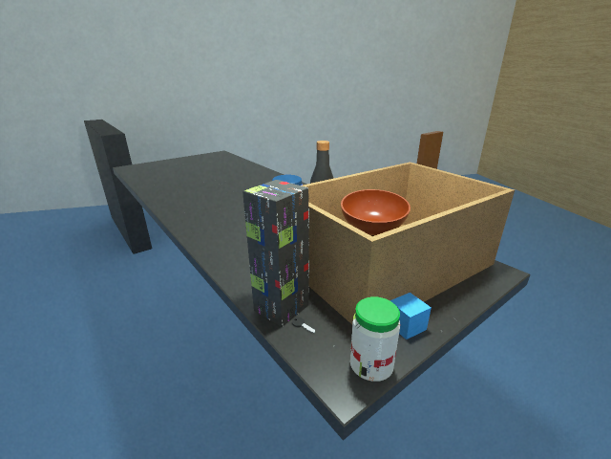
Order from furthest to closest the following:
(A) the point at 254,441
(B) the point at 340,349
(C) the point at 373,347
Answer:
(A) the point at 254,441 → (B) the point at 340,349 → (C) the point at 373,347

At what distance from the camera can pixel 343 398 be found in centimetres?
43.0

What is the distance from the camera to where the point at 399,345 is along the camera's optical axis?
51.1cm

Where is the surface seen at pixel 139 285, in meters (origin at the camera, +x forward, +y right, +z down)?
(2.170, -1.089, 0.367)

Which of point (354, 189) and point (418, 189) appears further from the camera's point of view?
point (418, 189)

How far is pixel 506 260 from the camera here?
95.30 inches

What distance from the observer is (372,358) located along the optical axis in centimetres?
42.9

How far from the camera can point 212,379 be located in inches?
59.52

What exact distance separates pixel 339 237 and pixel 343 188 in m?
0.236

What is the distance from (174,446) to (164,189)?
3.148 ft

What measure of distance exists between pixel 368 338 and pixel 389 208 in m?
0.335

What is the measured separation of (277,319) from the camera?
1.800 ft

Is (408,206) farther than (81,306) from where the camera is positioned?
No

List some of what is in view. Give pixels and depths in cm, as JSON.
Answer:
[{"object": "box", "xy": [278, 249], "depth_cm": 48.3}, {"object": "bowl", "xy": [374, 210], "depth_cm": 69.5}, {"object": "cube", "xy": [411, 315], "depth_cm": 50.6}, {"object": "jar", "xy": [374, 338], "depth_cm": 41.4}]

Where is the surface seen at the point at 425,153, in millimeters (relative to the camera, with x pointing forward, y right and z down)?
(2316, 841, -533)

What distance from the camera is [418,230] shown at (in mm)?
512

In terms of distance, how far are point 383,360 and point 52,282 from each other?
2527 millimetres

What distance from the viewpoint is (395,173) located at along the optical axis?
0.810 m
